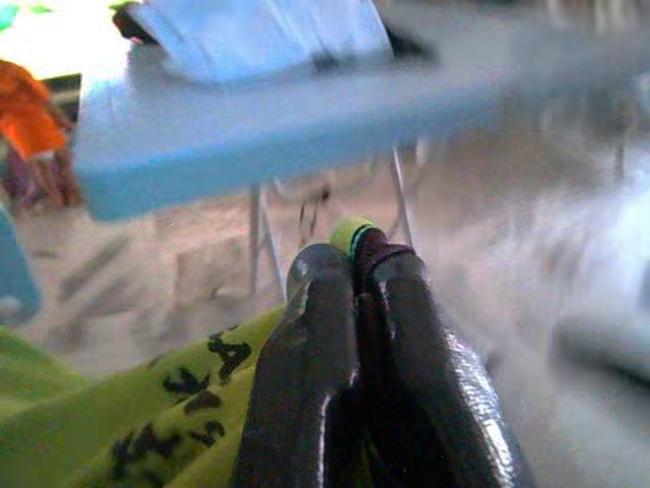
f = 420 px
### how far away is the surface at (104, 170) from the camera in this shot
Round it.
Approximately 28 centimeters

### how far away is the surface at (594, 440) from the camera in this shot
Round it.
Approximately 84 centimeters

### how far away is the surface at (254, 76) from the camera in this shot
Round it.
Approximately 39 centimeters

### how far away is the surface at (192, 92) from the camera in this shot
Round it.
Approximately 37 centimeters

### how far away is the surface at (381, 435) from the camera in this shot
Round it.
Approximately 6 centimeters

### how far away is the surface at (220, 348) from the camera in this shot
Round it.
Approximately 11 centimeters

